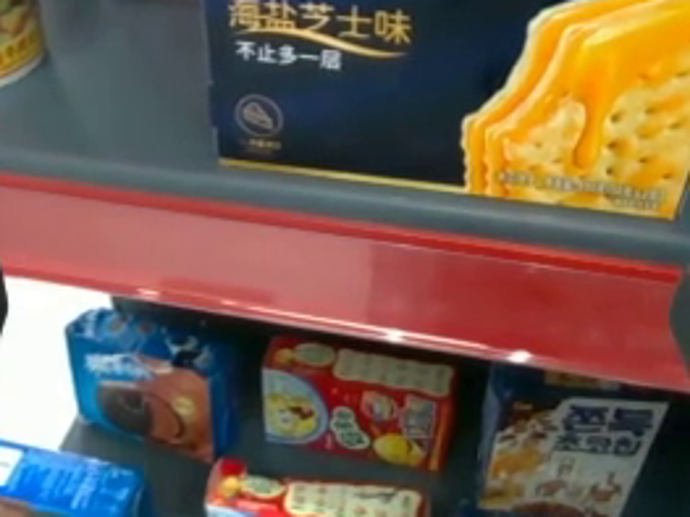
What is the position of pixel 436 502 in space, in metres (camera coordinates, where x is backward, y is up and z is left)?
(-0.637, -0.183, -0.068)

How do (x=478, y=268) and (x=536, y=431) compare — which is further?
(x=536, y=431)

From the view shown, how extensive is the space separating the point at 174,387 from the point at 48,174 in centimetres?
34.3

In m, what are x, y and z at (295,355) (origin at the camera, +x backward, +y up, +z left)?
(-0.634, -0.073, 0.038)

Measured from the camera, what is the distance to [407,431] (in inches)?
25.16

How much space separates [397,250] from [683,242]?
8.8cm

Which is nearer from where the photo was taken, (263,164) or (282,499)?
(263,164)

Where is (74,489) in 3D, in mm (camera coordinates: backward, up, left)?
(-543, -152, 179)

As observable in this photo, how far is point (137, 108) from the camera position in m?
0.333

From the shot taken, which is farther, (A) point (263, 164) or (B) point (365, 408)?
(B) point (365, 408)

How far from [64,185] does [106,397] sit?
14.99 inches

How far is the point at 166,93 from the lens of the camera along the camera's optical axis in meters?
0.341

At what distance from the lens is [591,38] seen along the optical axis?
25.7 centimetres

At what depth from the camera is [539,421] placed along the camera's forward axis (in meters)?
0.561

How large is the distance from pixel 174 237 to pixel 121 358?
34.7 centimetres

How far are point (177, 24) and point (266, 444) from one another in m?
0.383

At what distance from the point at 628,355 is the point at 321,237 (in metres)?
0.109

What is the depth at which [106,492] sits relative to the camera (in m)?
0.543

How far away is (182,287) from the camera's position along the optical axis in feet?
1.035

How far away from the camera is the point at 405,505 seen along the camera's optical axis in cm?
55.2

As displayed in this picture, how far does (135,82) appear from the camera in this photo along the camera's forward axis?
0.347 m
